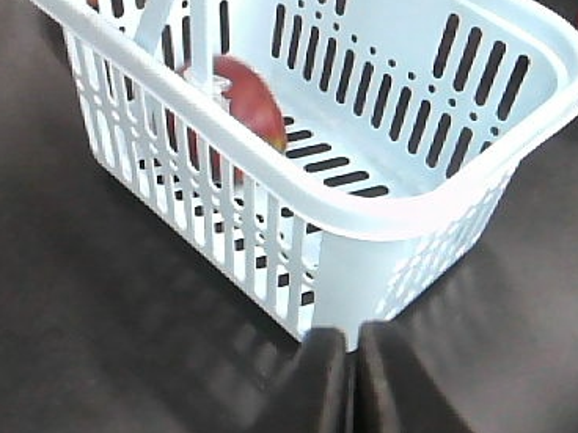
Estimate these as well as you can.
Query: What distance separates the surface at column 487, row 76 from the surface at column 65, row 162?
Result: Roughly 10.7 inches
Query: Give me the depth of the surface at column 65, row 162.
Result: Roughly 20.2 inches
Query: Give the depth of the surface at column 60, row 184 relative to the camera.
Result: Roughly 19.7 inches
Query: Please tell me the depth of the surface at column 490, row 65 as seen from the camera.
Result: Roughly 17.6 inches
Query: Which is closer to where the photo was taken from, the surface at column 547, row 232 or the surface at column 473, row 358?
Result: The surface at column 473, row 358
